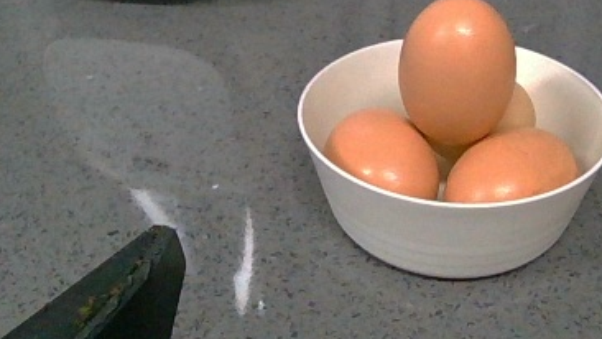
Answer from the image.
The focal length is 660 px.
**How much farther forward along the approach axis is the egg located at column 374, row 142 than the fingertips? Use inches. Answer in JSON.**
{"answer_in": 5.0}

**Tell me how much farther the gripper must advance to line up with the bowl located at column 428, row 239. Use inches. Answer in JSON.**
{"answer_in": 3.6}

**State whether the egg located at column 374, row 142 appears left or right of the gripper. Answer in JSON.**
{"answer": "left"}

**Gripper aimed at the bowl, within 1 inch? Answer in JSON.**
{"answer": false}

